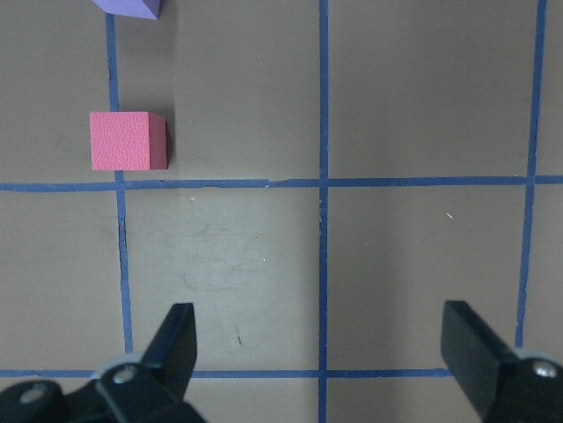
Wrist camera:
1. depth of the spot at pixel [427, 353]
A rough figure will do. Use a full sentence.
The estimated depth of the spot at pixel [427, 353] from the camera is 51 cm.
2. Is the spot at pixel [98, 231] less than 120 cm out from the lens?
yes
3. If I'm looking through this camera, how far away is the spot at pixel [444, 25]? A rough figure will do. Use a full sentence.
The distance between the lens and the spot at pixel [444, 25] is 46 cm.
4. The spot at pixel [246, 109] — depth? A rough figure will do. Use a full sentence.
In camera coordinates, the spot at pixel [246, 109] has a depth of 47 cm.
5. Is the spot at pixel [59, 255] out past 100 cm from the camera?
no
